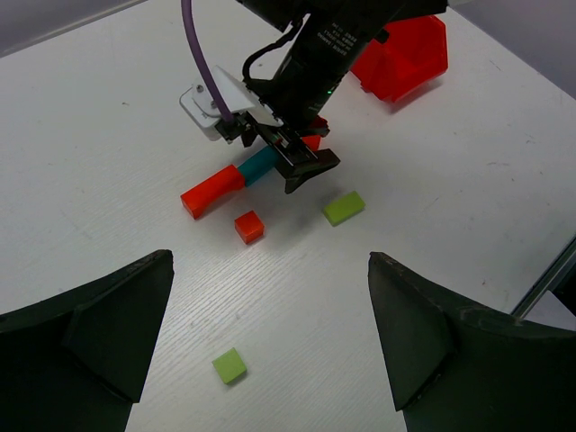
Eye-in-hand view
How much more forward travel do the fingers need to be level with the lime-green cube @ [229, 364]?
roughly 1.1 in
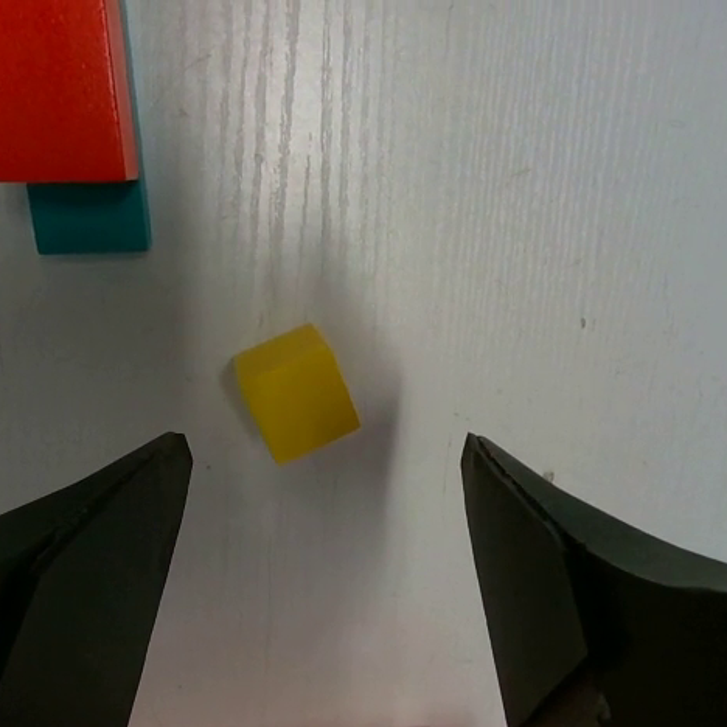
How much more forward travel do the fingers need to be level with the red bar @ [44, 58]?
roughly 1.2 in
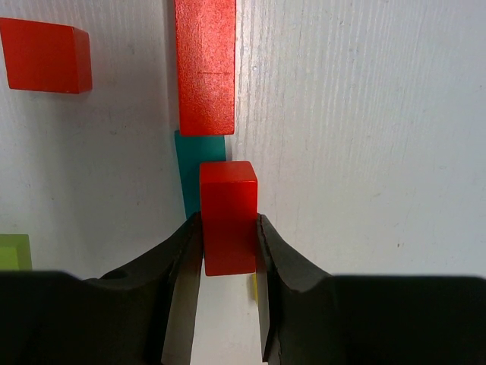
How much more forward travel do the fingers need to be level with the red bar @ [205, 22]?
roughly 1.9 in
